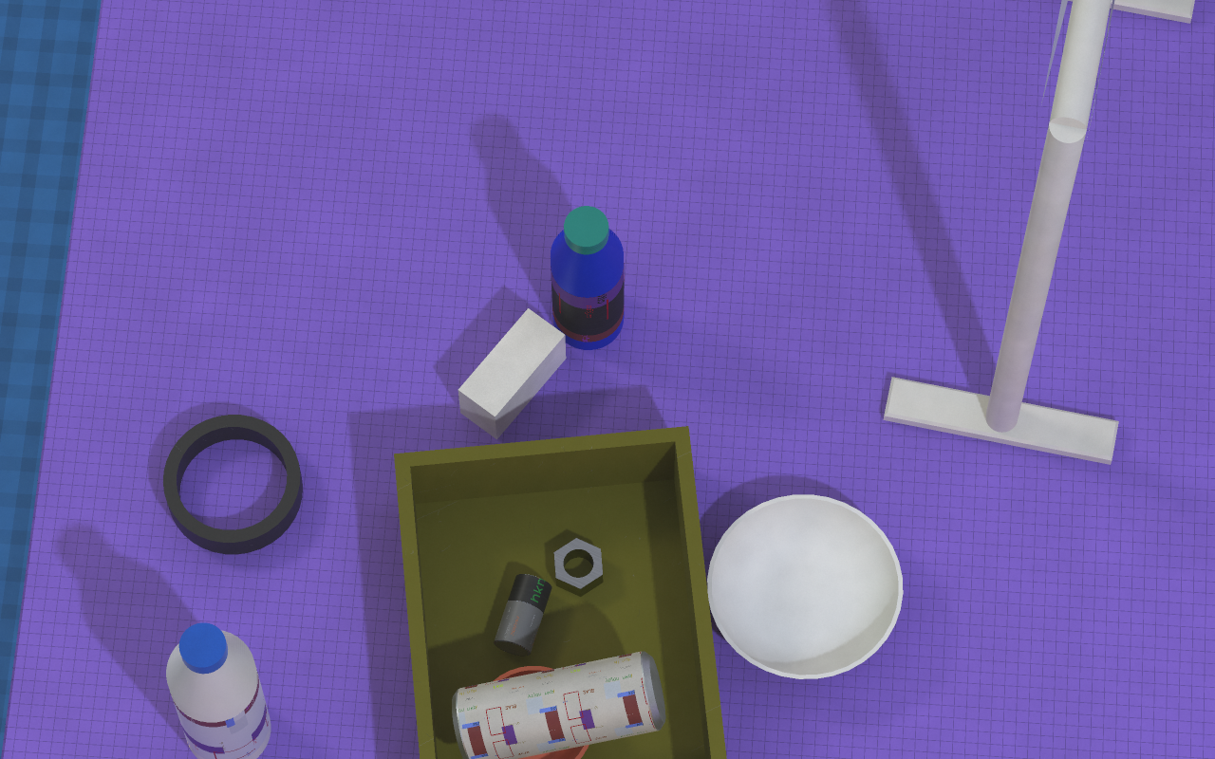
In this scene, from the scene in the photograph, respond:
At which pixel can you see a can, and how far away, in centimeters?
[559,708], 265.8 centimeters

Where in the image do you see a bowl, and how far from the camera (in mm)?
[805, 586], 2787 mm

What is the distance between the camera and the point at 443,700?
2.759 m

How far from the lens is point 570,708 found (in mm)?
2657

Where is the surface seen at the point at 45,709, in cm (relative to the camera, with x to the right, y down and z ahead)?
(-38.1, 22.3, 276.1)

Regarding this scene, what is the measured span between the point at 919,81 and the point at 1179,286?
0.790 ft

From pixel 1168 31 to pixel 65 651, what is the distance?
906mm

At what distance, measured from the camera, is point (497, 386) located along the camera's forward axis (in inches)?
110.34

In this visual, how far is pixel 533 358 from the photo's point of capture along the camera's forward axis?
2.810 metres

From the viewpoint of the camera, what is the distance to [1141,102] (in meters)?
2.930

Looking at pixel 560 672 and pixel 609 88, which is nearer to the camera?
pixel 560 672

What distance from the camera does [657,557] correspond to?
9.177 feet

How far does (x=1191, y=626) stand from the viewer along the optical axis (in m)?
2.779

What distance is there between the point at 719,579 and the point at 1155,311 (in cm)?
37.3

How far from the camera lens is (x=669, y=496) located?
281.4 centimetres

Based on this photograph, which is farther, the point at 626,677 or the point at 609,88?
the point at 609,88

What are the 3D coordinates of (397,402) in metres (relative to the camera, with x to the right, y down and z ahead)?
(-0.147, 0.016, 2.845)

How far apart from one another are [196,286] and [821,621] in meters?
0.504
